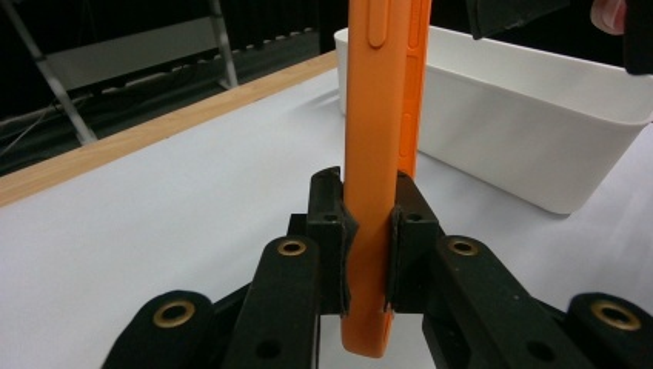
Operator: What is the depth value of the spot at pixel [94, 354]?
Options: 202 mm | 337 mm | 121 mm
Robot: 202 mm
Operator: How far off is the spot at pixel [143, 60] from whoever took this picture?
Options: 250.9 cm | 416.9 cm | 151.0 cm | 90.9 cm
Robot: 151.0 cm
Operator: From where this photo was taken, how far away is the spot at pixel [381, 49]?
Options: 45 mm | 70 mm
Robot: 70 mm
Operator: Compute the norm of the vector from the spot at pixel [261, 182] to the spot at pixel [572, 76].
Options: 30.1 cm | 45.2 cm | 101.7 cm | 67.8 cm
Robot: 30.1 cm
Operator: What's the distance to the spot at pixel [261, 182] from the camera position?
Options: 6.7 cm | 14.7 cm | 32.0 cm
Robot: 32.0 cm
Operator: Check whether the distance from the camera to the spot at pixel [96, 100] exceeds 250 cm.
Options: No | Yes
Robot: No
